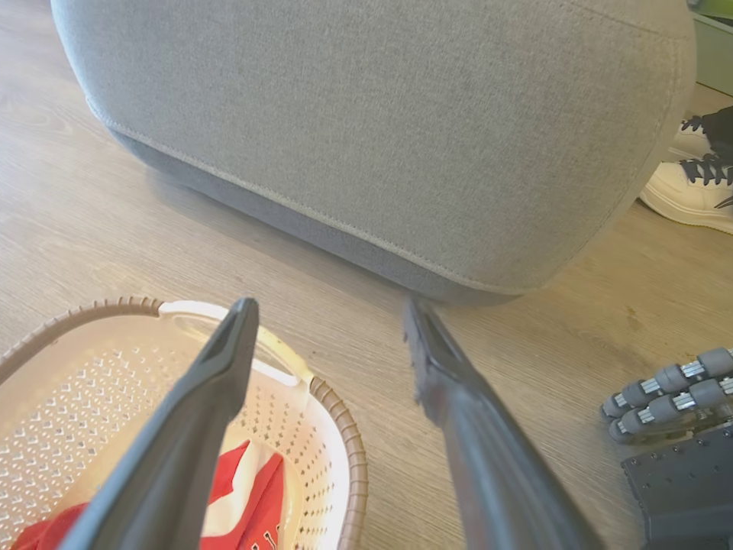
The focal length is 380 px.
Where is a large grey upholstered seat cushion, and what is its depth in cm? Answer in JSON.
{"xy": [375, 130], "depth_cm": 28.5}
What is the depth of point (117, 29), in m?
0.322
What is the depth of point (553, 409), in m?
0.414
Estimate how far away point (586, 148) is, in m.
0.241
